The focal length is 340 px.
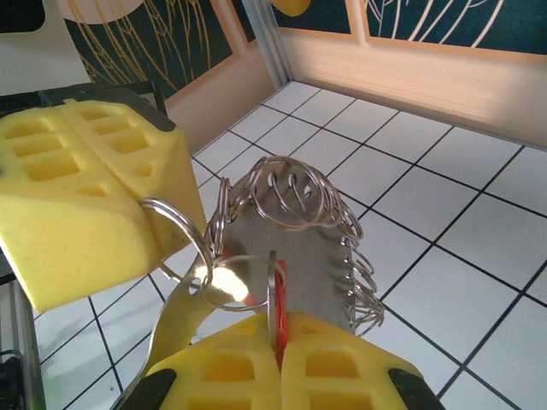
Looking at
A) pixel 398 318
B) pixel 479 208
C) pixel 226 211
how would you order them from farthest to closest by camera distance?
pixel 479 208, pixel 398 318, pixel 226 211

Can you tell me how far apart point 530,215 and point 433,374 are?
220 millimetres

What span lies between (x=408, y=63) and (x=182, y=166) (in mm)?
561

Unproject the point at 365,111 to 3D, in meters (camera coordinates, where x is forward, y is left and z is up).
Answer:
(0.624, -0.171, 0.180)

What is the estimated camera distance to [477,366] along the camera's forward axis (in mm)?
313

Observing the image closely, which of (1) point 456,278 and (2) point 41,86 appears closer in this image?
(2) point 41,86

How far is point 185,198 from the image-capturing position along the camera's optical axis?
0.09m

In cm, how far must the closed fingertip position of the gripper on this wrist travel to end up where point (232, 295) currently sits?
2.1

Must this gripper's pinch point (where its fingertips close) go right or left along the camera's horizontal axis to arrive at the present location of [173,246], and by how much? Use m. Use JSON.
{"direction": "left", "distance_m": 0.025}

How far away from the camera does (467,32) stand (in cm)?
44.0

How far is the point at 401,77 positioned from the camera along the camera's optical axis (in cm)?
57.4

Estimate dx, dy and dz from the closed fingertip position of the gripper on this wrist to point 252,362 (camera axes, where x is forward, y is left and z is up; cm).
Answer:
(-2.6, 0.6, 0.3)

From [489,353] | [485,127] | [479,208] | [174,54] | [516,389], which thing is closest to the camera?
[516,389]

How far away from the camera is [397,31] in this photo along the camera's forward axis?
520mm

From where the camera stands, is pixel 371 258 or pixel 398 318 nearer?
pixel 398 318

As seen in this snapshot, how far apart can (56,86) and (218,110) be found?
681 mm

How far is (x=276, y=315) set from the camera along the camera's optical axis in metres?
0.08

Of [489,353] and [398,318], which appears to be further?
[398,318]

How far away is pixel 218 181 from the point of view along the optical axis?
640mm

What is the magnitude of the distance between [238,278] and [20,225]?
0.189 ft

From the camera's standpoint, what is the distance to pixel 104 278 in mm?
74

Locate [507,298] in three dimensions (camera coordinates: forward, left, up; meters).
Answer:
(0.341, -0.239, -0.092)

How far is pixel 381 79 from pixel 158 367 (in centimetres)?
64.6

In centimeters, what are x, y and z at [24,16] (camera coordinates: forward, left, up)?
(11.2, 8.3, 6.4)

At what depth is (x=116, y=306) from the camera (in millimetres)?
522

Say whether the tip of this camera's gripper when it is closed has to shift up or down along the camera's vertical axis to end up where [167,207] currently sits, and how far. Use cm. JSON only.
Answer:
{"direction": "up", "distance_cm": 3.5}

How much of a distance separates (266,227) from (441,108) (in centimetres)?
54.3
